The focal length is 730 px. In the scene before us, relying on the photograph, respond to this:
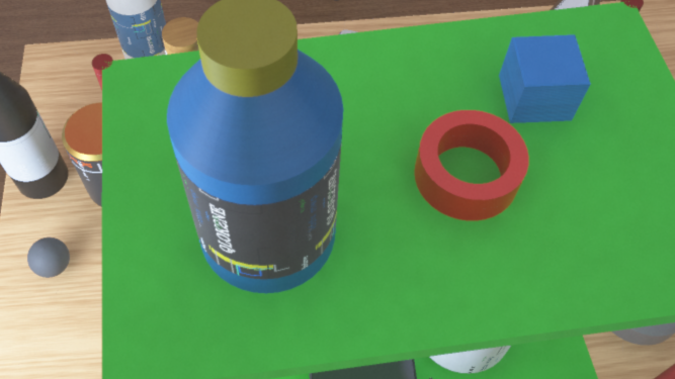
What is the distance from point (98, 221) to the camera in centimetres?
80.6

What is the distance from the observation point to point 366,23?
969mm

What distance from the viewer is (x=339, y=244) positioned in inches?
12.79

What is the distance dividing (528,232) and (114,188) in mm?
189

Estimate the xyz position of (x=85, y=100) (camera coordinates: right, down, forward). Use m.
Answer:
(-0.312, -0.110, 0.891)

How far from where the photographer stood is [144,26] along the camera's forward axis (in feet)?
2.730

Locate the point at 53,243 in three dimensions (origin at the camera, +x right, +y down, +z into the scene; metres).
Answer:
(-0.296, 0.056, 0.747)

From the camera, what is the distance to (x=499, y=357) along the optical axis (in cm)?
49.2

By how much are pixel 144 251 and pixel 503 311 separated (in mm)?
156

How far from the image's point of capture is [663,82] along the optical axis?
1.238 feet

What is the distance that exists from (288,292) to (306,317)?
0.044ft

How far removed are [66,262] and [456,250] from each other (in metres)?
0.548

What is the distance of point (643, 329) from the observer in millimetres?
730

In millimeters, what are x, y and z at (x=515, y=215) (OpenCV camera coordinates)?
(80, 12, 335)

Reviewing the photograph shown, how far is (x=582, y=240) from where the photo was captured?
33.0 centimetres

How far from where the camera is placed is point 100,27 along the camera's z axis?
220.2 centimetres
